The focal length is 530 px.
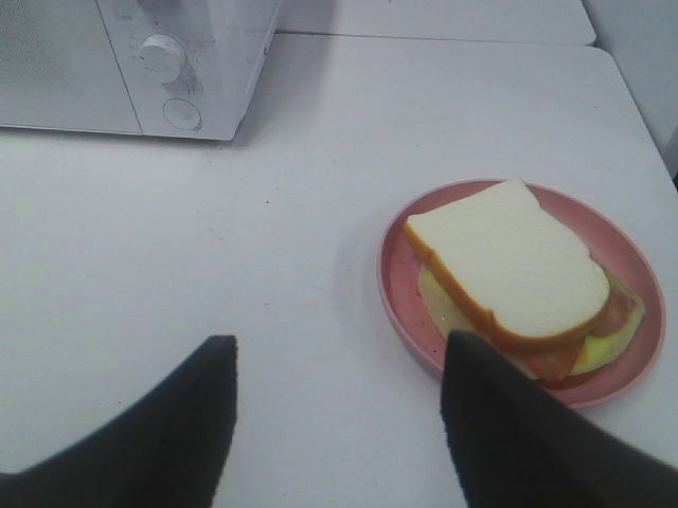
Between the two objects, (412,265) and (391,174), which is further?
(391,174)

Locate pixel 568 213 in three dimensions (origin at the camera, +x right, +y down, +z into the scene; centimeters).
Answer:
(19.3, -1.8, 44.9)

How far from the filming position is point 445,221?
0.398 metres

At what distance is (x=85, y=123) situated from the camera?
533mm

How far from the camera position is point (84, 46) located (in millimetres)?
465

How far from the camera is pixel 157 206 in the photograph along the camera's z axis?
489 millimetres

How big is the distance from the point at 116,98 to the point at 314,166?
196 millimetres

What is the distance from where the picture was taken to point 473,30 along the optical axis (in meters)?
0.708

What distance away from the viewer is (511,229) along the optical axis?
389 millimetres

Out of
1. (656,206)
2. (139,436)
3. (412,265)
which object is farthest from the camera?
(656,206)

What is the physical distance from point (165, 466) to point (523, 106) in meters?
0.594

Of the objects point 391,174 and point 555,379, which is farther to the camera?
point 391,174

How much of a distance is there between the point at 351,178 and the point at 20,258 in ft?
0.971

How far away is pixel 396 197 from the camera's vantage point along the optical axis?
49.6 centimetres

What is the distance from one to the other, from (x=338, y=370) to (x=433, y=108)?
0.335 meters

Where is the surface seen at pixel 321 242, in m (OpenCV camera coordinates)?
(-0.015, 0.007, 0.459)

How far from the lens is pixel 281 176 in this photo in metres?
0.516

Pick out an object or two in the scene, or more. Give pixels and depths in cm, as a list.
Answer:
- round pink plate (398, 270): 41.9 cm
- sandwich (510, 270): 36.4 cm
